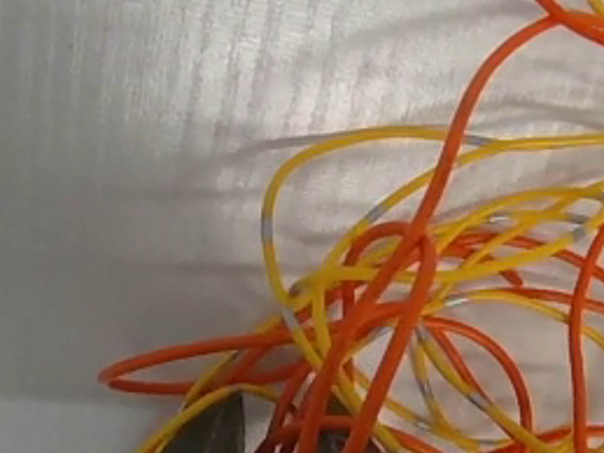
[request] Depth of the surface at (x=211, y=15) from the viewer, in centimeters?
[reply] 13.6
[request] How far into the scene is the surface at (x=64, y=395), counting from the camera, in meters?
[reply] 0.145
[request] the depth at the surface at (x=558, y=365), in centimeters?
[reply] 17.1
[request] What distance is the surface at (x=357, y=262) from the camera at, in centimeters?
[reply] 15.0
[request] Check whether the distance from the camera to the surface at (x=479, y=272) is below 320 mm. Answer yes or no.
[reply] Yes
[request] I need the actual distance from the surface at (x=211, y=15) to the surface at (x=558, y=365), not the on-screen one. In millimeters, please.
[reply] 90
